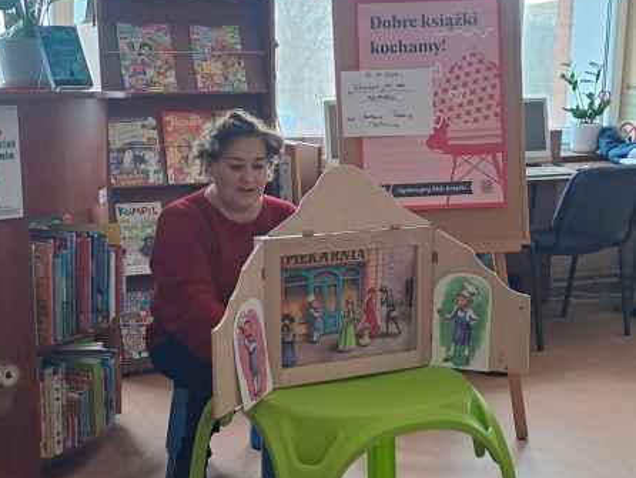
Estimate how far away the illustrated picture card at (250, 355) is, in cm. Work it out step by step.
Endpoints: (243, 302), (257, 403)
Real size: about 21.4 cm
Size in the image = sqrt((257 - 243)^2 + (403 - 302)^2) = 102 px
Focal length: about 930 px
Depth = focal length * real size / size in the image = 930 * 21.4 / 102 = 195.1 cm
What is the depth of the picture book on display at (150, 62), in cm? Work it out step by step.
Endpoints: (147, 24), (147, 92)
Real size: about 26.4 cm
Size in the image = 92 - 24 = 68 px
Depth = focal length * real size / size in the image = 930 * 26.4 / 68 = 361.1 cm
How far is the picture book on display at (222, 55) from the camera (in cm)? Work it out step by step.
Endpoints: (219, 26), (219, 92)
Real size: about 26.5 cm
Size in the image = 92 - 26 = 66 px
Depth = focal length * real size / size in the image = 930 * 26.5 / 66 = 373.4 cm
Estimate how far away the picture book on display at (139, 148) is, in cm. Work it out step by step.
Endpoints: (136, 118), (136, 186)
Real size: about 26.9 cm
Size in the image = 186 - 118 = 68 px
Depth = focal length * real size / size in the image = 930 * 26.9 / 68 = 367.9 cm
